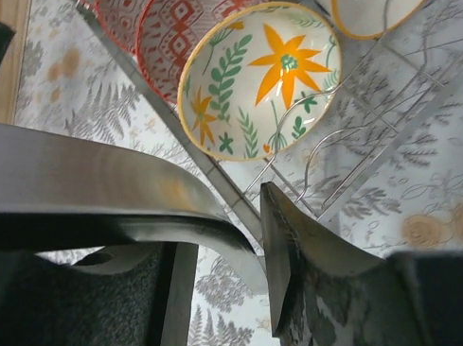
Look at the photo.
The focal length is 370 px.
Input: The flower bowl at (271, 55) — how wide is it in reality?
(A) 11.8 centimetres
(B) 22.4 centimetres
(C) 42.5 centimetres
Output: (A)
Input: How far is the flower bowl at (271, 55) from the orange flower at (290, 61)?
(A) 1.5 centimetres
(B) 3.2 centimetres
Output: (A)
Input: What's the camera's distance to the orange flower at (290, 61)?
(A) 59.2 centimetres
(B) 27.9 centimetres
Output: (B)
